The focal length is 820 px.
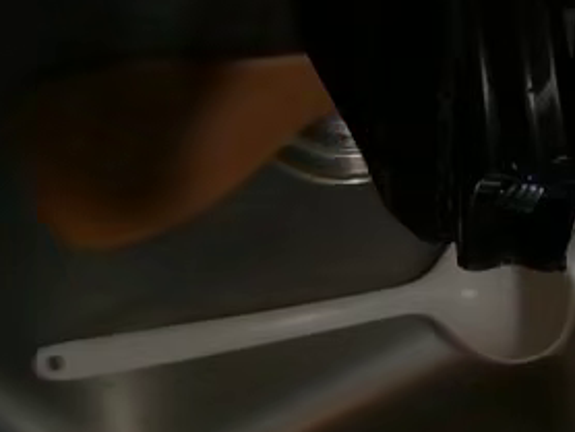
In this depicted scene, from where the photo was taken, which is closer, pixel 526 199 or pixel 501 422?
pixel 526 199

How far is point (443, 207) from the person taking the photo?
0.095 m

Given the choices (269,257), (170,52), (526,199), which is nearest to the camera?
(526,199)

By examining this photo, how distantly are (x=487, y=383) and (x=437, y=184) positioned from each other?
34.1 cm

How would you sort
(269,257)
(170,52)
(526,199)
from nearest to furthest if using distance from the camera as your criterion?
(526,199) < (170,52) < (269,257)

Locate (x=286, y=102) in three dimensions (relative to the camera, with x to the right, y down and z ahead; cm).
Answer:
(0.0, -4.7, 35.9)

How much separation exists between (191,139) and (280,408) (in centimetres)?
15.4

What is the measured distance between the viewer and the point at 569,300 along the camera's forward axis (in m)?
0.411

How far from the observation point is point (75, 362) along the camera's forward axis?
40.5 centimetres

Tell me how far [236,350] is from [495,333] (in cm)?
13.6

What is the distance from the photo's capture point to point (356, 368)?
0.430 meters

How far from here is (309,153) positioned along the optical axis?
375mm

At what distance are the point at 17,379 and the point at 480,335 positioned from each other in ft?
0.747

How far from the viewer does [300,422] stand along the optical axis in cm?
43.0

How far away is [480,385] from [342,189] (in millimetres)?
126

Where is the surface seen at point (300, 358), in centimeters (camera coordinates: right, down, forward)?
(0.6, 7.5, 42.8)

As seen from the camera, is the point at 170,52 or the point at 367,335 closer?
the point at 170,52

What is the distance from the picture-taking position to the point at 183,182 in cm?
37.4

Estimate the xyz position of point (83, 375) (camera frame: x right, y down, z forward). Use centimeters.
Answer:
(-9.7, 7.8, 40.7)

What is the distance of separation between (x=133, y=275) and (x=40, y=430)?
86 mm

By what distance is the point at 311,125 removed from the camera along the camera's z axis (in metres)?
0.368

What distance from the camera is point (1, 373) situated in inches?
15.37

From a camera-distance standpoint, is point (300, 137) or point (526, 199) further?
point (300, 137)
